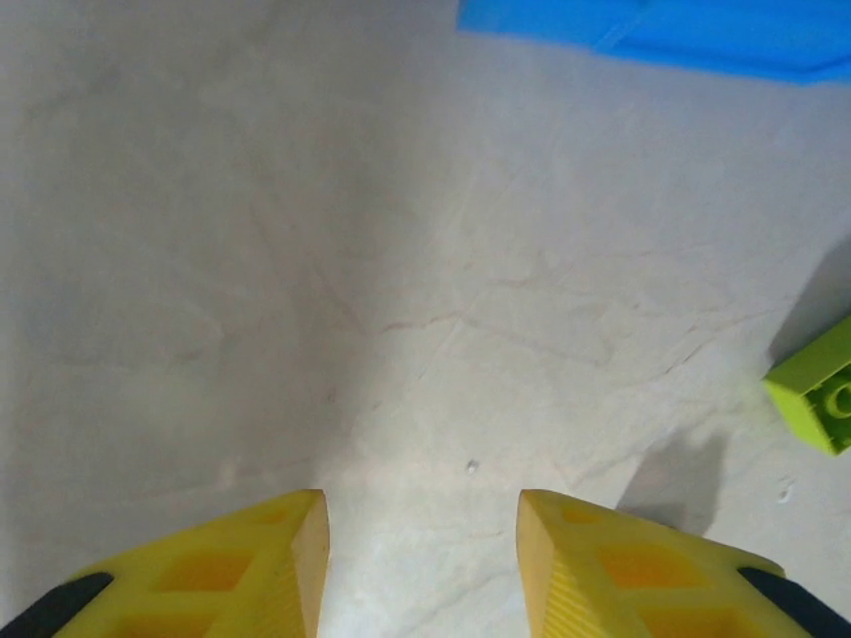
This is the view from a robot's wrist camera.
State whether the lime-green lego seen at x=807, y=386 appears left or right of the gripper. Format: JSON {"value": "right"}
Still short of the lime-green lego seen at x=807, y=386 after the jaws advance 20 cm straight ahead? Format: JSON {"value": false}
